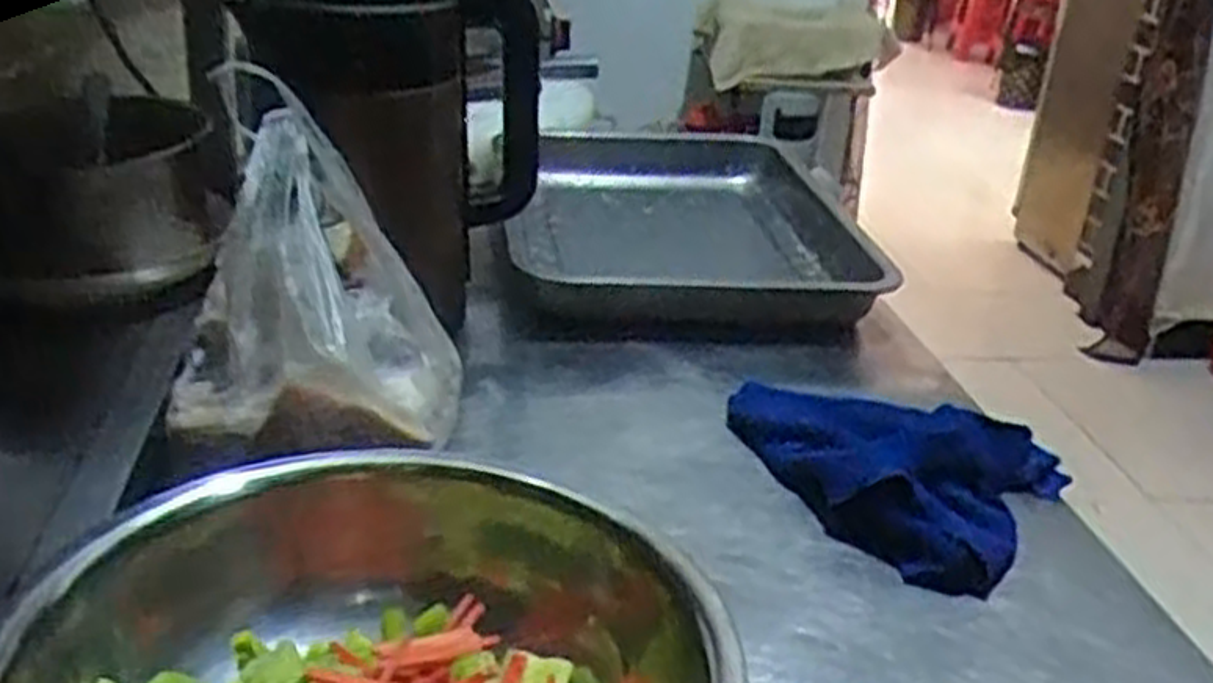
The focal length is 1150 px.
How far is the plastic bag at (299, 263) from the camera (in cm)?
61.7
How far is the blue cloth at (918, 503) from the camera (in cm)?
66.6
